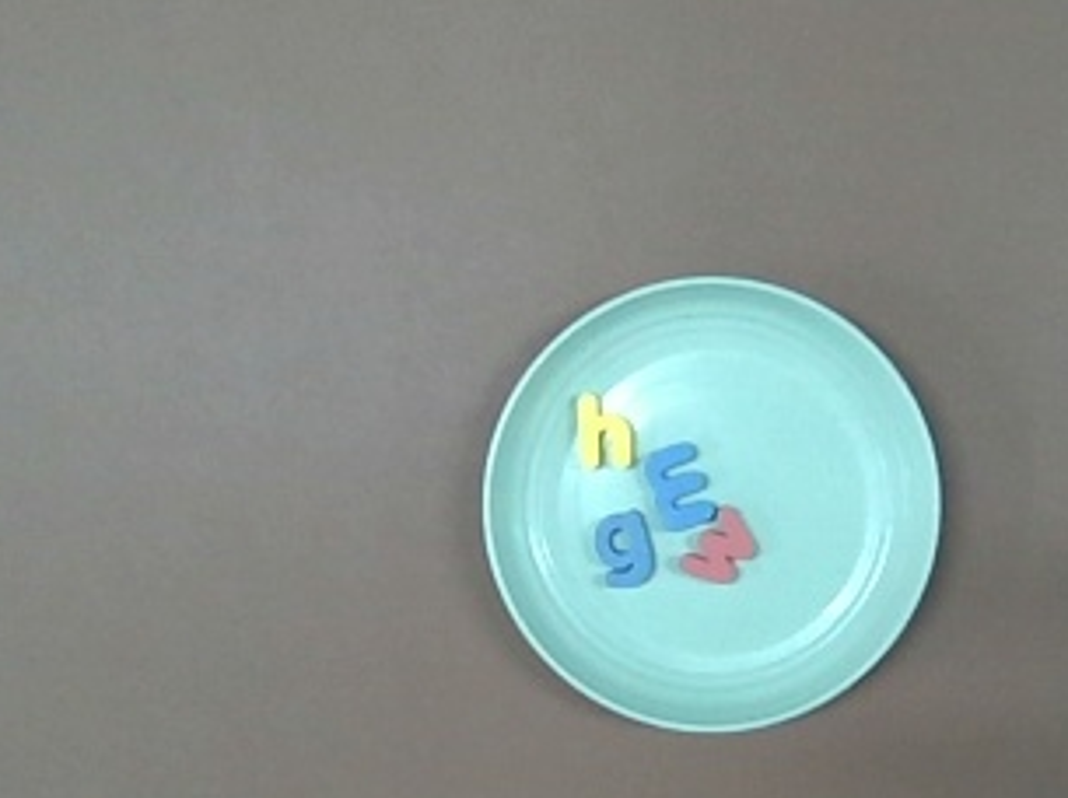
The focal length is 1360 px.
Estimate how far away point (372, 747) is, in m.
0.638
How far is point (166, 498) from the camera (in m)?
0.629
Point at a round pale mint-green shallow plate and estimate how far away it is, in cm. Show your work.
Location: (807, 428)
Edge pixels: (484, 504), (940, 504)
Span in pixels = 940 - 484 = 456 px
Actual span ~ 20.0 cm
Distance = focal length * actual span / span in pixels = 1360 * 20.0 / 456 = 59.6 cm
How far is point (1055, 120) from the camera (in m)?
0.595
